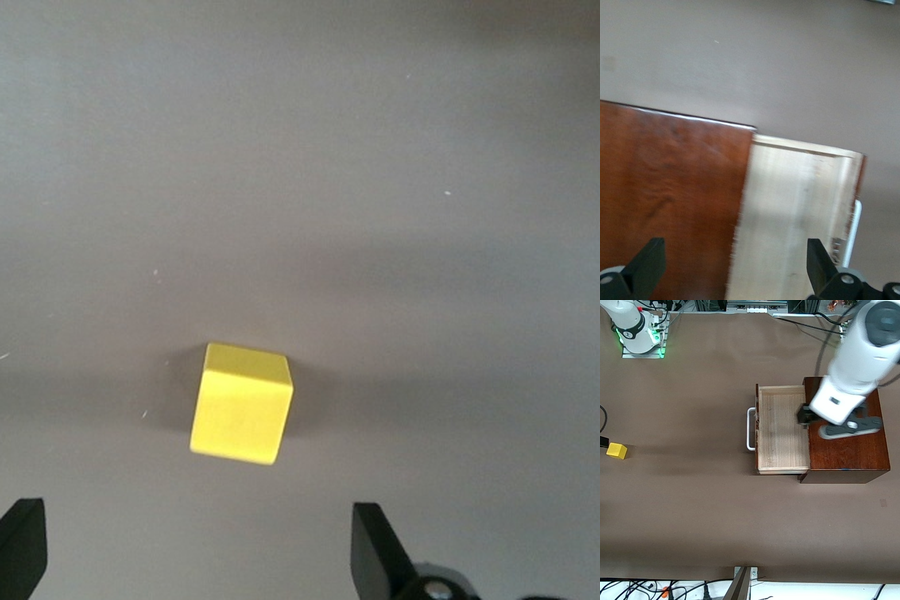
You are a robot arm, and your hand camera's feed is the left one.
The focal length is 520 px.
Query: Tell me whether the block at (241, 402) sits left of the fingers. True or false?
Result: false
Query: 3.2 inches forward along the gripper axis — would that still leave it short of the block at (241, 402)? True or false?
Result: true
